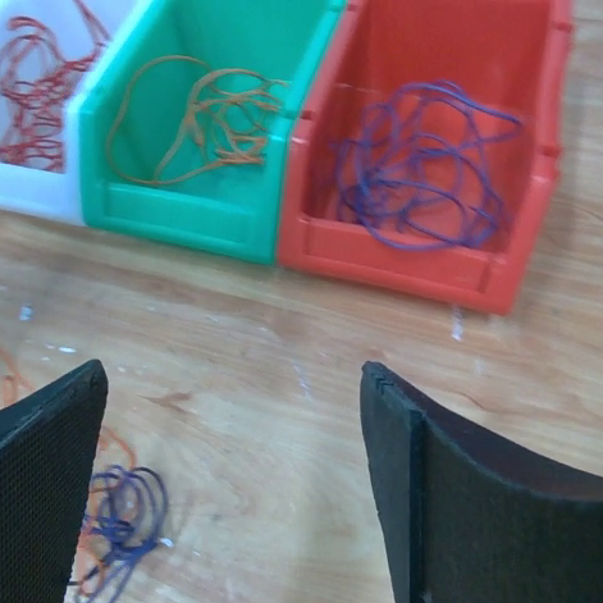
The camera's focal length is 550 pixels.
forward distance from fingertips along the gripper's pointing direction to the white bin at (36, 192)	186 millimetres
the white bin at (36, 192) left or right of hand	Left
